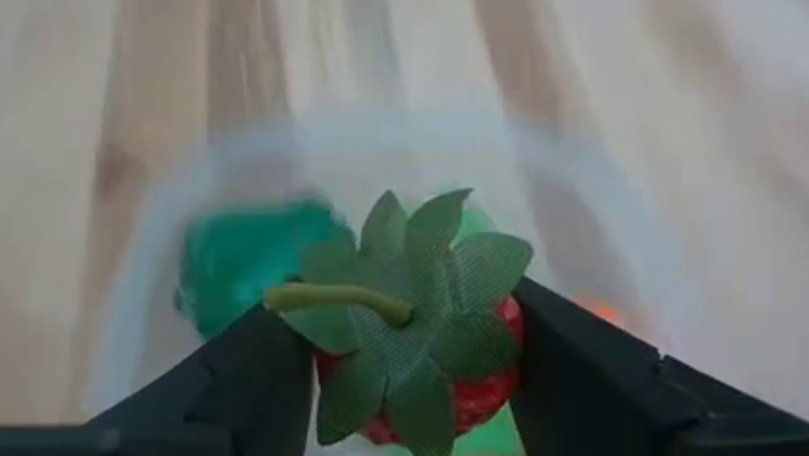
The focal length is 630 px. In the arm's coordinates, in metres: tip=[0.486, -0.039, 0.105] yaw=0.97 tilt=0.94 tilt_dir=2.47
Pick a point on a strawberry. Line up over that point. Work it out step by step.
Strawberry: pixel (416, 346)
Going straight down, the gripper lands at: (409, 299)
Offset right in the picture ≈ -0.003 m
Offset up in the picture ≈ -0.015 m
Picture right, in the arm's axes = (cos(yaw), sin(yaw)) = (cos(0.97), sin(0.97)) = (0.565, 0.825)
Picture up, in the arm's axes = (-sin(yaw), cos(yaw)) = (-0.825, 0.565)
Move = offset right × picture right + offset up × picture up = -0.003 × (0.565, 0.825) + (-0.015) × (-0.825, 0.565) = (0.011, -0.011) m
New position = tip + move = (0.486, -0.039) + (0.011, -0.011) = (0.497, -0.050) m
Distance to move = √(0.011² + (-0.011)²) = 0.016 m
Already lined up (within 0.02 m)? 0.016 < 0.02, so yes
